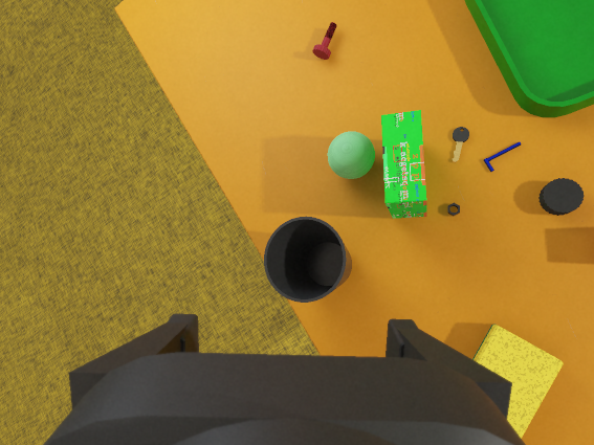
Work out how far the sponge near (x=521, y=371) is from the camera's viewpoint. 15.6 inches
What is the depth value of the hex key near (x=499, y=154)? 17.9 inches
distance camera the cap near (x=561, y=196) 16.4 inches
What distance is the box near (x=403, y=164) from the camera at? 15.5 inches
